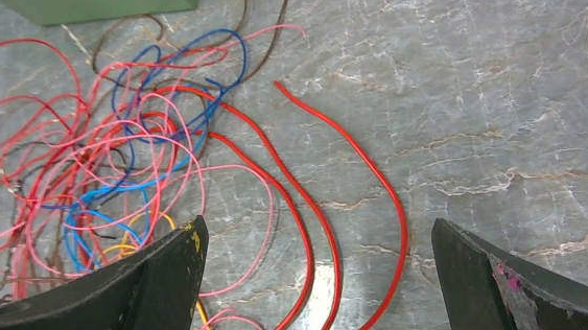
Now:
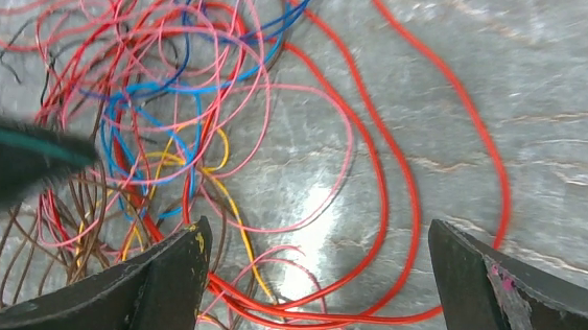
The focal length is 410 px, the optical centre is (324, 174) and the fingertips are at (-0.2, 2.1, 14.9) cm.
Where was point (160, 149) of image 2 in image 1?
[118, 243]
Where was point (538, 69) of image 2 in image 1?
[407, 111]
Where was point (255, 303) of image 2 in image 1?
out of view
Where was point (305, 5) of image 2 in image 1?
[220, 100]
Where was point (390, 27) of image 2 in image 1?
[289, 103]
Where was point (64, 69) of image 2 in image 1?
[30, 191]
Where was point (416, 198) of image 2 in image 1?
[332, 237]
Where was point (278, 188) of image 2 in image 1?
[220, 254]
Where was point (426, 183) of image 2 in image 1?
[339, 222]
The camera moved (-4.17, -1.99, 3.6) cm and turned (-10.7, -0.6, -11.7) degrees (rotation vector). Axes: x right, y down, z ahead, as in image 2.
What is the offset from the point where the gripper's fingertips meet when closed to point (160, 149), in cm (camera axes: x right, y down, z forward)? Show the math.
Match in image 1: (118, 243)
Lens distortion: small
With the camera's turn undone = (118, 243) rotated by (10.7, 0.6, 11.7) degrees = (122, 124)
Disparity in x = 122 − 160 = -38 px
Pixels from centre = 122 − 324 = -202 px
Depth = (focal length × move right − pixels from centre × move ahead) ÷ disparity = (410 × (-4.17) − (-202) × 3.6) ÷ (-38) = (-1709.7 − (-727.2)) ÷ (-38) = -982.5 ÷ (-38) = 25.9 cm
Right of the camera = (x − centre x) × depth ÷ focal length = (160 − 324) × 25.9 ÷ 410 = -10.4 cm
Down from the camera = (y − centre y) × depth ÷ focal length = (149 − 174) × 25.9 ÷ 410 = -1.6 cm
From the fingertips = (right, down, depth) − fingertips = (-10.4, -1.6, 25.9) − (-0.2, 2.1, 14.9) = (-10.2, -3.7, 11.0) cm
Would the fingertips close on that exact spot? no
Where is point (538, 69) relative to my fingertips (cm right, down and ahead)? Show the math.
Match in image 1: (407, 111)
Lens distortion: small
With the camera's turn undone = (407, 111) rotated by (10.7, 0.6, 11.7) degrees = (435, 50)
Disparity in x = 435 − 538 = -103 px
Pixels from centre = 435 − 324 = 111 px
Depth = (focal length × move right − pixels from centre × move ahead) ÷ disparity = (410 × (-4.17) − 111 × 3.6) ÷ (-103) = (-1709.7 − 399.6) ÷ (-103) = -2109.3 ÷ (-103) = 20.5 cm
Right of the camera = (x − centre x) × depth ÷ focal length = (538 − 324) × 20.5 ÷ 410 = 10.7 cm
Down from the camera = (y − centre y) × depth ÷ focal length = (69 − 174) × 20.5 ÷ 410 = -5.2 cm
From the fingertips = (right, down, depth) − fingertips = (10.7, -5.2, 20.5) − (-0.2, 2.1, 14.9) = (10.9, -7.3, 5.6) cm
Would the fingertips close on that exact spot? no
